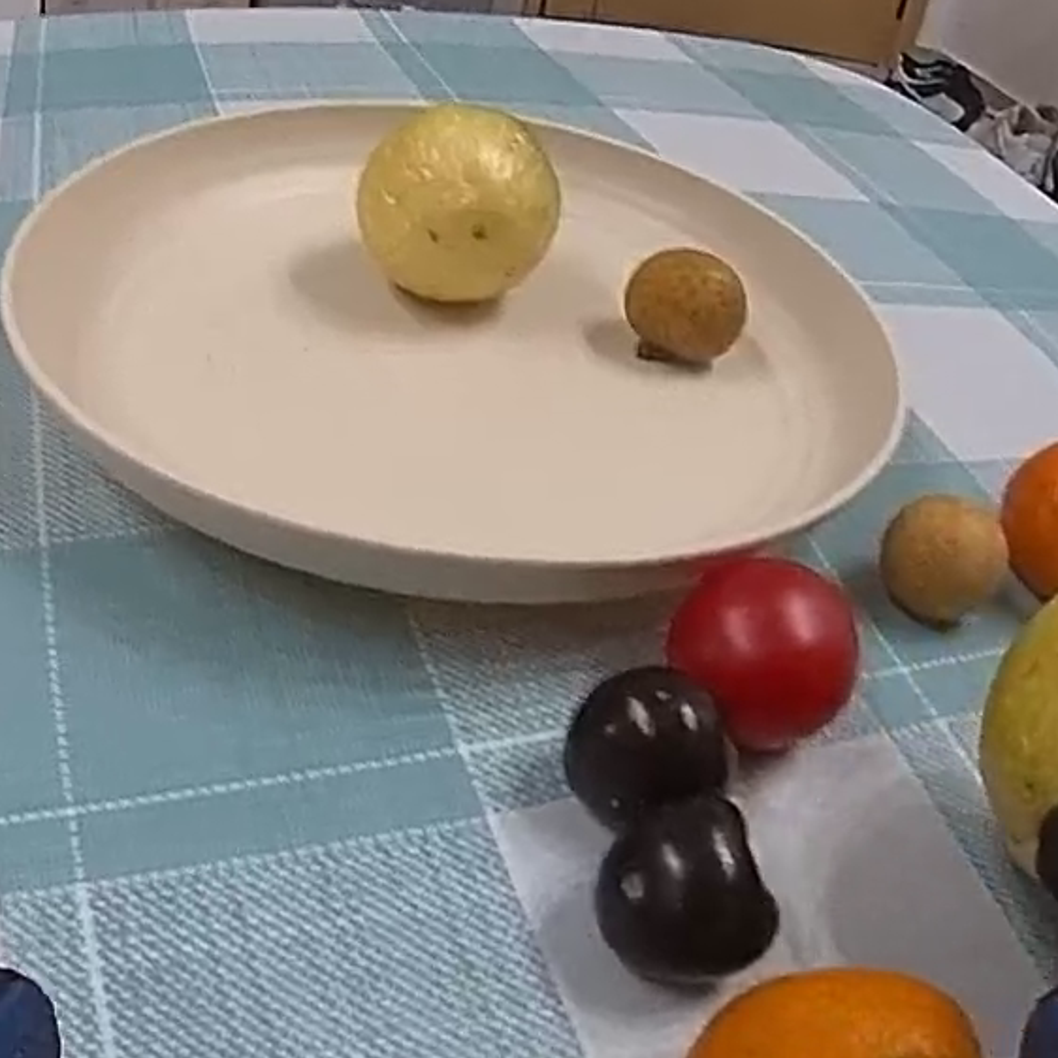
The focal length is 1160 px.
Input: Which object is physically narrower, the yellow guava or the small brown longan?
Output: small brown longan
Input: In the frame, which way do you look from the red tomato at (x=769, y=648) to find the cream plate at (x=232, y=447): down or up?
Output: up
Input: To place the red tomato at (x=769, y=648) at the small brown longan, would a person move it down or up in the picture?
Output: up
Input: Relative to the cream plate at (x=232, y=447), tell me if the red tomato at (x=769, y=648) is right or left in the image.
Output: right
Input: Toward which side of the frame must the small brown longan be moved to get to the cream plate at (x=232, y=447)? Say left or right.
Output: left
Input: Which is it in the photo: is the yellow guava to the left or to the right of the small brown longan?
Output: left
